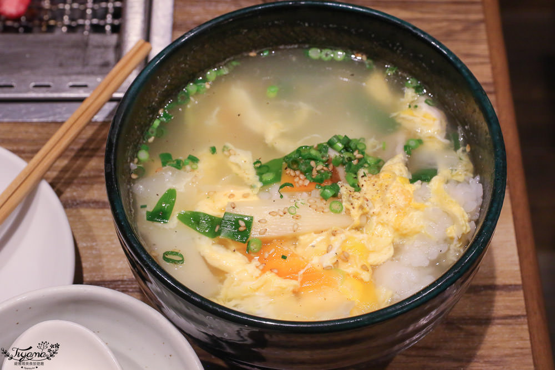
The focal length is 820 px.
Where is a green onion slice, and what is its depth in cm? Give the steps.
Location: (163, 207)
Edge pixels: (153, 221), (175, 189)
Apparent size = √((175 - 153)² + (221 - 189)²) = 39 px
Actual size ≈ 1.4 cm
Distance = focal length × actual size / apparent size = 820 × 1.4 / 39 = 29.4 cm
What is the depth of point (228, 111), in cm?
32.5
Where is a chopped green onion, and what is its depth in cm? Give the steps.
Location: (201, 222)
Edge pixels: (177, 213), (220, 230)
Apparent size = √((220 - 177)² + (230 - 213)²) = 46 px
Actual size ≈ 1.6 cm
Distance = focal length × actual size / apparent size = 820 × 1.6 / 46 = 28.5 cm
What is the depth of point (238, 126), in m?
0.32
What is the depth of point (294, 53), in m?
0.34
